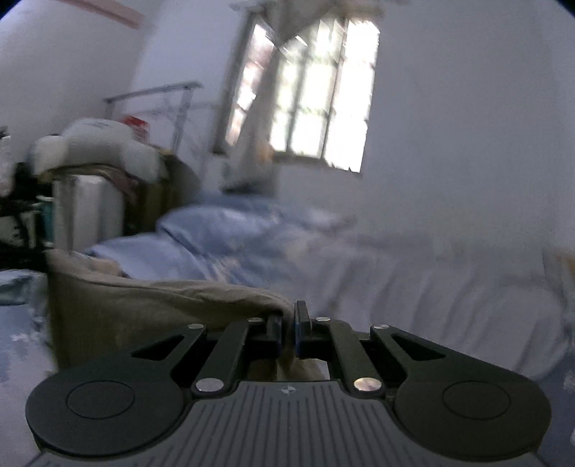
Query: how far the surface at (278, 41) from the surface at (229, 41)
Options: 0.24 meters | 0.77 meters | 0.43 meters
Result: 0.43 meters
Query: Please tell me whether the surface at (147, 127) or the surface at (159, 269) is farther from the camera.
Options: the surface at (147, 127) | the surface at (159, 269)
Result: the surface at (147, 127)
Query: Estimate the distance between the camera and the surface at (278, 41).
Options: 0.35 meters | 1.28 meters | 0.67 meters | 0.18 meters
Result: 1.28 meters
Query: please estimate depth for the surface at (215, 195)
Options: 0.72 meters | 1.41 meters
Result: 1.41 meters
